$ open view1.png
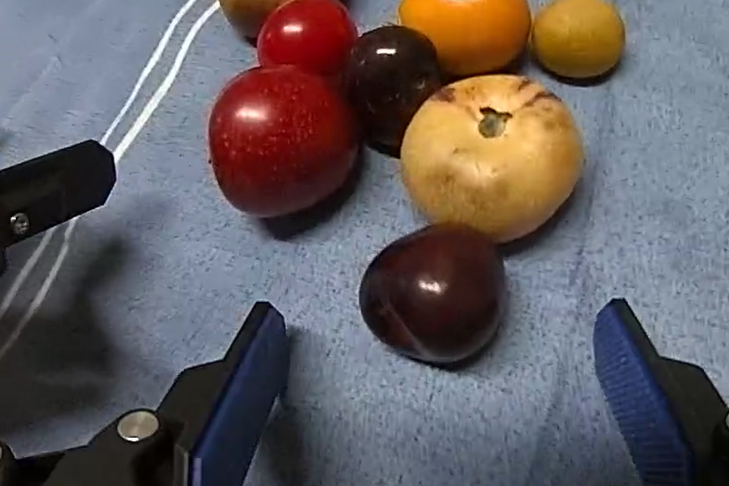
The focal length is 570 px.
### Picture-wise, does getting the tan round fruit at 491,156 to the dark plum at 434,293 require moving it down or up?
down

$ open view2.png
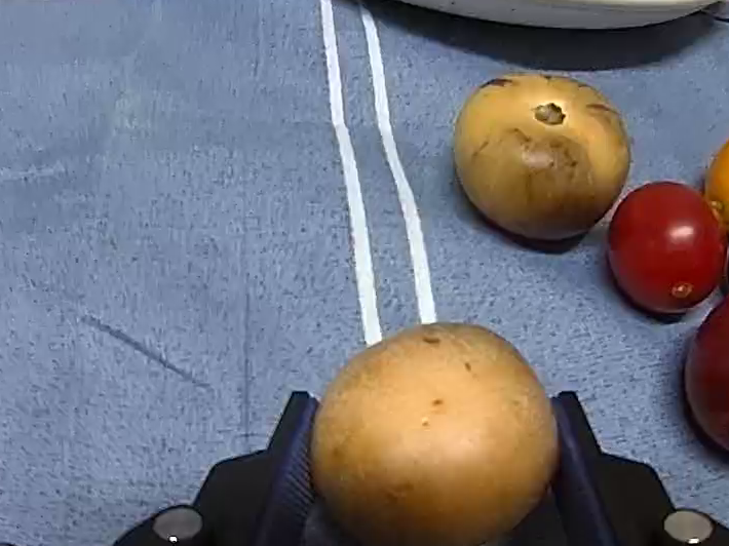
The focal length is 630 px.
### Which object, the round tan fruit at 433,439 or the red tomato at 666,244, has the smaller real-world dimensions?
the red tomato

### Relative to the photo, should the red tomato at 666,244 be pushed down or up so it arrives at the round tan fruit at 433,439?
down

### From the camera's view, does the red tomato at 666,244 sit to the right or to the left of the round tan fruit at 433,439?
right

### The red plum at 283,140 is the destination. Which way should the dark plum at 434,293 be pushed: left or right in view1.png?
left

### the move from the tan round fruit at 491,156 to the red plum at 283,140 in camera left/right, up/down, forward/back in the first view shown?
left by 4.6 cm, up by 0.4 cm, forward by 0.5 cm

